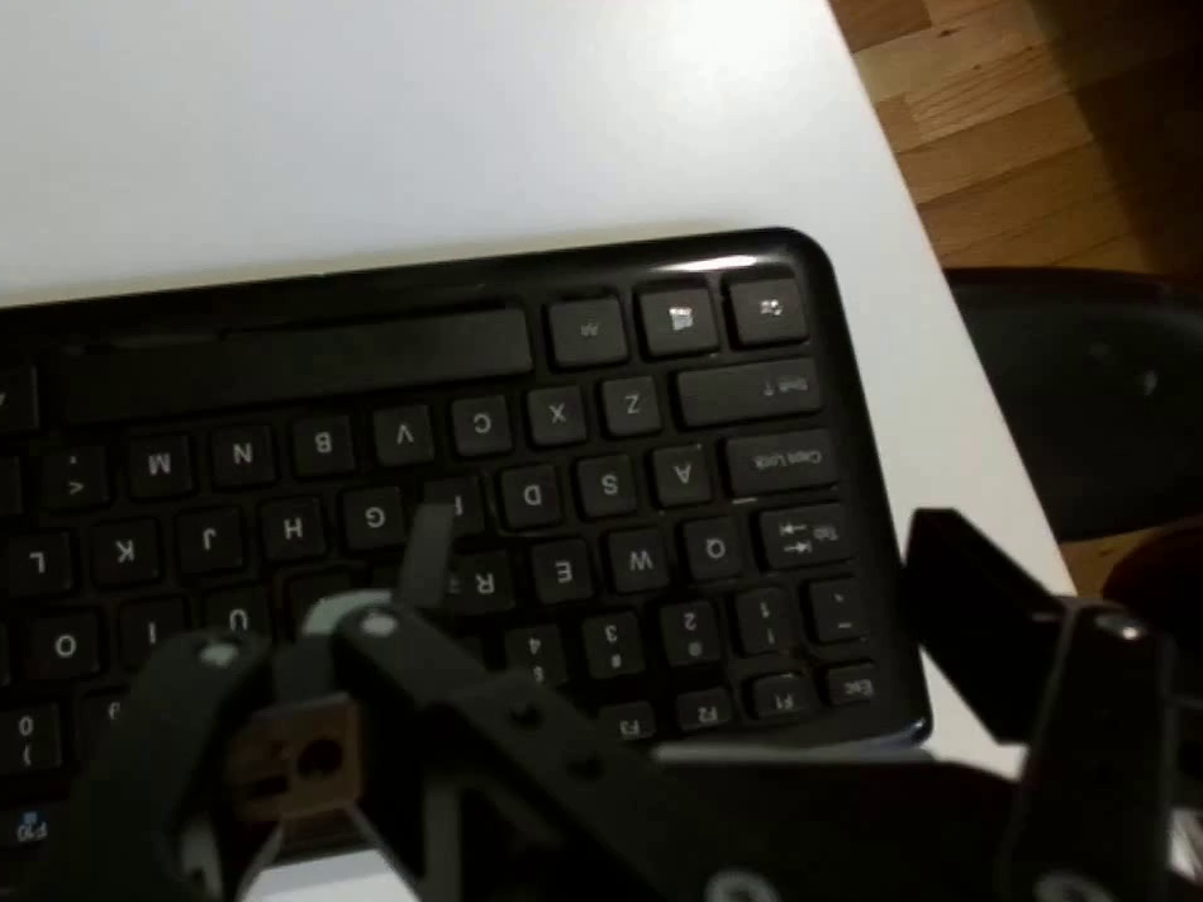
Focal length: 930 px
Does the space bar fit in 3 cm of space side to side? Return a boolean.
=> true
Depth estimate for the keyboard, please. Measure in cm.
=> In this image, the depth of the keyboard is roughly 21.2 cm.
